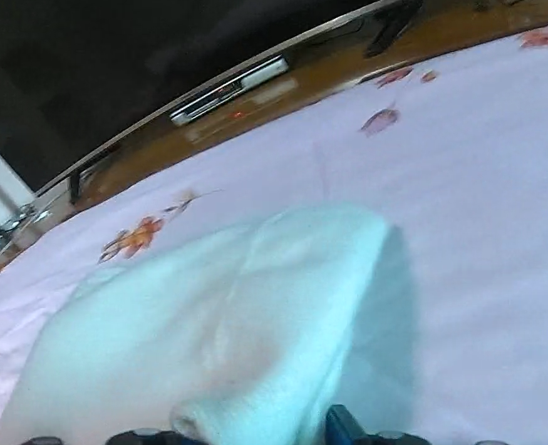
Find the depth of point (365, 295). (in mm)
191mm
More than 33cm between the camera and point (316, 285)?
no
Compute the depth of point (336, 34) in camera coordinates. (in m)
0.887m
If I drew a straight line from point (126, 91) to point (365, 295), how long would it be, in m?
0.912m
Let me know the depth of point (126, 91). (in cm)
96.5cm
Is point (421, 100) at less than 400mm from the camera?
yes
